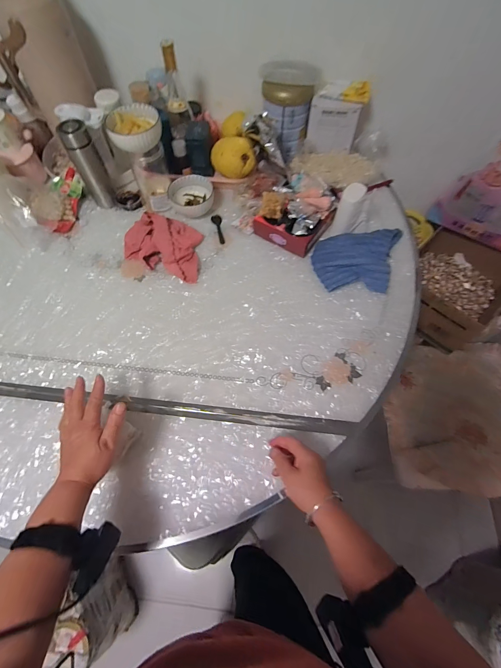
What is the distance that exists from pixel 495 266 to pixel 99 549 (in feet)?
4.095

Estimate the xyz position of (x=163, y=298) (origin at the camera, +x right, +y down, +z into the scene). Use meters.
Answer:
(-0.194, -0.079, 0.696)

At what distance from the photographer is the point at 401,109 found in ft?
4.317

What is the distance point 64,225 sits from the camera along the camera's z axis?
78.1cm

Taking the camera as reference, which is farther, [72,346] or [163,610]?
[163,610]

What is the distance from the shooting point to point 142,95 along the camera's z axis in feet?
2.252

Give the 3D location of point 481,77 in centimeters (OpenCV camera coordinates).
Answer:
(85.7, -95.0, 115.5)

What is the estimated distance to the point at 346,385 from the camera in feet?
1.991

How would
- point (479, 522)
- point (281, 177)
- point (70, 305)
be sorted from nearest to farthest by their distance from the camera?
1. point (70, 305)
2. point (281, 177)
3. point (479, 522)

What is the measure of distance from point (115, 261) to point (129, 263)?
0.034 m

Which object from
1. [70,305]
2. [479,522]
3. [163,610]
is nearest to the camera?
[70,305]

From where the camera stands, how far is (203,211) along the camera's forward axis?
798 millimetres

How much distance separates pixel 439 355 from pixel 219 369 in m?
0.776

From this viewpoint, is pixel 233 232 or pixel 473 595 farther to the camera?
pixel 473 595

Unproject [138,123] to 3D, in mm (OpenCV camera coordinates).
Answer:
(-242, -456, 677)

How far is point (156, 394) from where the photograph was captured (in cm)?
60.3

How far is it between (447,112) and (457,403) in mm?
1148

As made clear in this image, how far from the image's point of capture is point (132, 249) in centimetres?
74.0

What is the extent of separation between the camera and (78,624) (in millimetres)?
756

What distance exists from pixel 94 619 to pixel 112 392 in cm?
65.9

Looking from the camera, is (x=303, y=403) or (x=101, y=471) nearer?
(x=101, y=471)

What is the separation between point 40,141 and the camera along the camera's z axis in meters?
0.876

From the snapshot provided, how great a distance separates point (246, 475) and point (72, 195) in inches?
31.42
